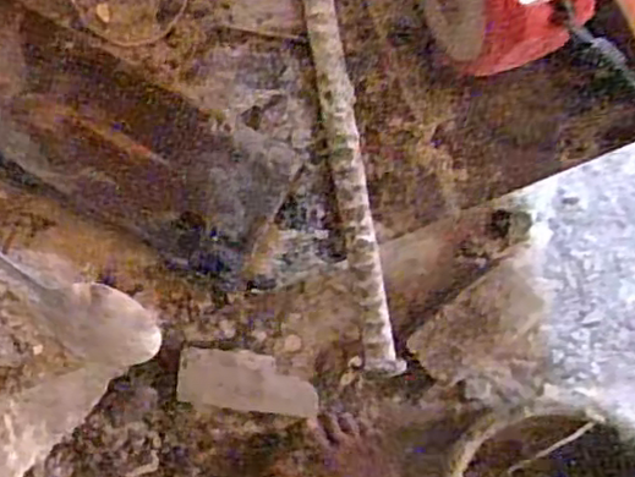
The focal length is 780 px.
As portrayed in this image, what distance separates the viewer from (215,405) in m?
1.095

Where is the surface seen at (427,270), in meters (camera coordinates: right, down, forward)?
(0.151, 0.046, 1.147)

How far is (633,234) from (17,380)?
3.271 ft

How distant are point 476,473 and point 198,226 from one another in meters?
0.733

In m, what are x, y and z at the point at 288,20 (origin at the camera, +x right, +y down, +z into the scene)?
(-0.014, -0.100, 0.362)

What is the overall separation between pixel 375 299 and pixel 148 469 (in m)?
0.832

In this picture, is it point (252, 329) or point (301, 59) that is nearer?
point (301, 59)

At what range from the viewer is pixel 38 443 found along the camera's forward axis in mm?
615

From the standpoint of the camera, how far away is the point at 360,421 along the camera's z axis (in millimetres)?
1124

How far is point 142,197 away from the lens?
1.154 ft

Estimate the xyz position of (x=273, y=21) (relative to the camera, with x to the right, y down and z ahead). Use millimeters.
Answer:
(-21, -99, 362)

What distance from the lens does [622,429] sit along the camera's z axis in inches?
38.70

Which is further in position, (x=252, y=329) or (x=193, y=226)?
(x=252, y=329)

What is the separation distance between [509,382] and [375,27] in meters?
0.868

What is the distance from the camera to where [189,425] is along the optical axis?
42.95 inches

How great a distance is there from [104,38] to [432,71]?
0.495 feet

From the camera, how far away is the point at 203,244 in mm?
349

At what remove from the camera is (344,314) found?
1.094 meters

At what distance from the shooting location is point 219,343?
3.609 feet

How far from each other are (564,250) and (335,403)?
0.387m
